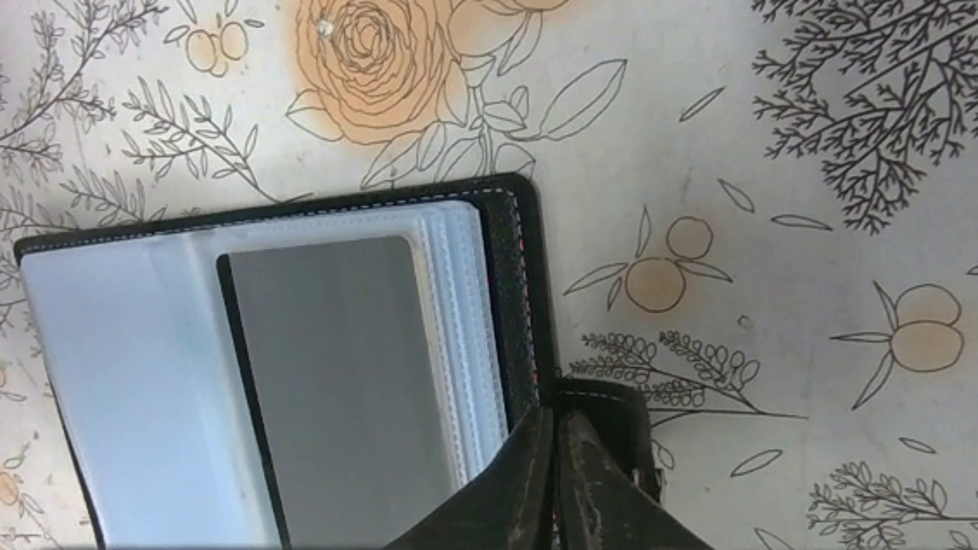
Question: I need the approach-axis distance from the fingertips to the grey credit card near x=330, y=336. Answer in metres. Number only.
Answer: 0.027

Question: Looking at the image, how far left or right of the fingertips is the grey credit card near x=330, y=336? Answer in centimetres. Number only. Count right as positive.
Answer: -5.1

